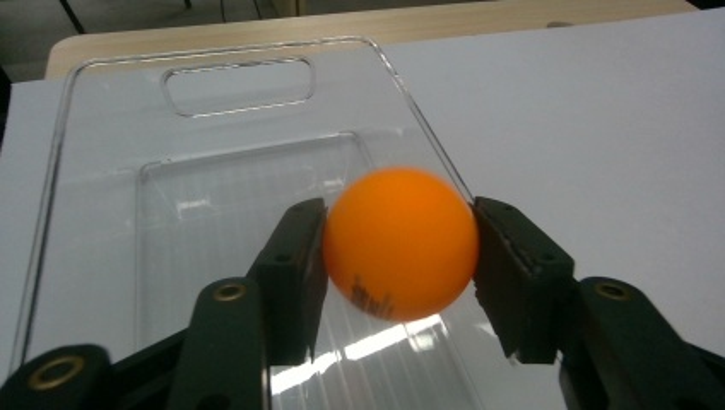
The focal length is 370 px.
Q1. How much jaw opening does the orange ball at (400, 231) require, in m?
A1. around 0.035 m

